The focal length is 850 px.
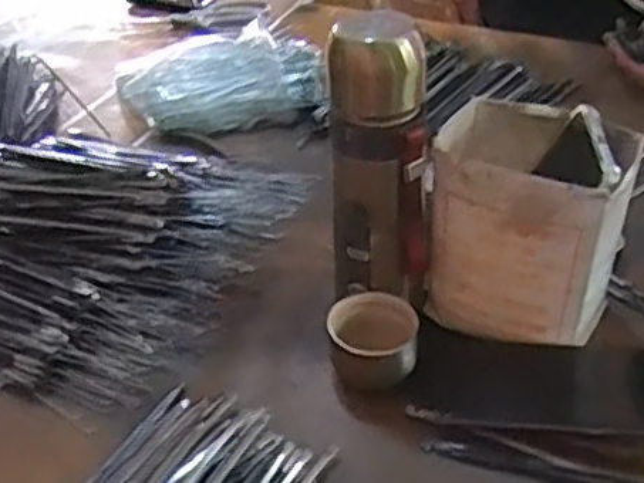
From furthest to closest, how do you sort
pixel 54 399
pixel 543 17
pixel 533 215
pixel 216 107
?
pixel 543 17 > pixel 216 107 > pixel 54 399 > pixel 533 215

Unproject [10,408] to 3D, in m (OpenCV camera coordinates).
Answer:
(-0.228, 0.122, 0.611)

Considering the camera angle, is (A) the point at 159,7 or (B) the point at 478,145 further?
(A) the point at 159,7

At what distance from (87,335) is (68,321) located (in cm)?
1.8

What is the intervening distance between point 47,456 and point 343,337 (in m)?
0.224

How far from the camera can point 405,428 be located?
58.5cm

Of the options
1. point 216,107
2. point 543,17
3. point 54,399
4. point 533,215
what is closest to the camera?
point 533,215

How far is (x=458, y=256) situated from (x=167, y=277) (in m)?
0.229

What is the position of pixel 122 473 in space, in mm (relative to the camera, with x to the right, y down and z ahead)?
(-131, 152, 551)

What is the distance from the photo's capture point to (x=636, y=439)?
1.821 feet

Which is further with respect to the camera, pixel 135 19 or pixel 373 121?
pixel 135 19

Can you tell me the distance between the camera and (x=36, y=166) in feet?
2.380

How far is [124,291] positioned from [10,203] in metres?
0.146

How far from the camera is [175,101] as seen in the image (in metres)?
0.881

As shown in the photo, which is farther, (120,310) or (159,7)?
(159,7)

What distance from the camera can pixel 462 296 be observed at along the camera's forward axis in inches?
24.34

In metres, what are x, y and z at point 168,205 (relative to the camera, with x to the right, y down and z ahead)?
(-0.125, -0.030, 0.685)

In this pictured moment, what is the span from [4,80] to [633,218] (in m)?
0.657

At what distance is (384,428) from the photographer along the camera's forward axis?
1.930 ft

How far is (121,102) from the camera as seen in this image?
957 mm

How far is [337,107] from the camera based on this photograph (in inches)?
21.74

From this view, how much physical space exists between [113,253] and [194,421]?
0.168m

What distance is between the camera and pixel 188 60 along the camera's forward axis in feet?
3.094
